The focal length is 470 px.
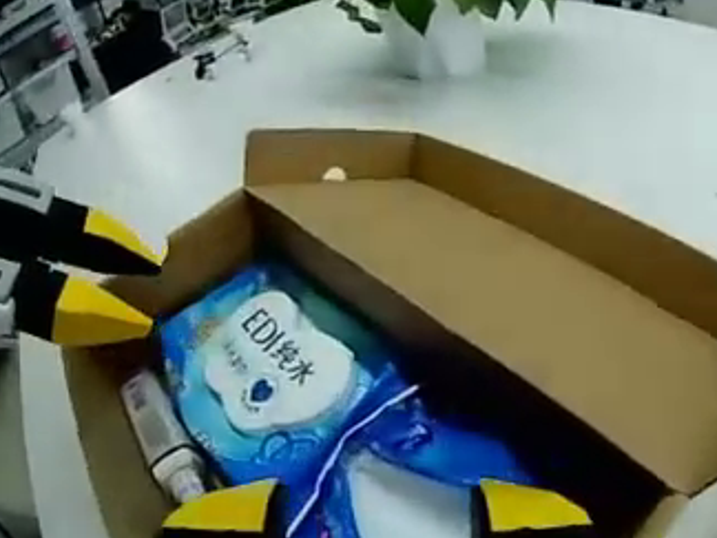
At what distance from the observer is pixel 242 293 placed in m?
0.310

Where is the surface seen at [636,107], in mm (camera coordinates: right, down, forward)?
(311, -185, 437)

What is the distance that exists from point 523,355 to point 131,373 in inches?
9.76

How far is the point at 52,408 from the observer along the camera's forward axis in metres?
0.324

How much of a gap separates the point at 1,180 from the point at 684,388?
330 millimetres

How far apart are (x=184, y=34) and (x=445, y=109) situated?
557.5cm

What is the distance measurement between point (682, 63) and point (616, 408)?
63.9 cm

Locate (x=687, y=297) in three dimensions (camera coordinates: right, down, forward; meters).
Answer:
(0.188, 0.015, 0.219)

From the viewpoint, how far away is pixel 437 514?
0.517ft

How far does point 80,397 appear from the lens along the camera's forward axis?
208 millimetres

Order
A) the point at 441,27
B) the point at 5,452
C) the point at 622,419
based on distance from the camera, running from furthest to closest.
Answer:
1. the point at 5,452
2. the point at 441,27
3. the point at 622,419

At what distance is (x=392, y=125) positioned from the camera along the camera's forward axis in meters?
0.527

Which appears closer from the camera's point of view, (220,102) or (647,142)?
(647,142)

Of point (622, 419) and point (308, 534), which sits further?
point (308, 534)

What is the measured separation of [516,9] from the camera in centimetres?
54.0

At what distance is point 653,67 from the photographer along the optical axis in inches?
20.12

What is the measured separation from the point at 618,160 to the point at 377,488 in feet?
1.173

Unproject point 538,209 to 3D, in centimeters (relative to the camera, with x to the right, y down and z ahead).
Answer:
(12.1, -4.1, 29.6)

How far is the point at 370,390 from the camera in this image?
21.2cm

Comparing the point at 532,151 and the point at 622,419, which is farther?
the point at 532,151

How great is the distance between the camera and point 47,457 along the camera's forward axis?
284 mm

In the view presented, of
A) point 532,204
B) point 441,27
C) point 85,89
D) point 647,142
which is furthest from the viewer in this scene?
point 85,89

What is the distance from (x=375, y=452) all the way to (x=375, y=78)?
61.3 centimetres
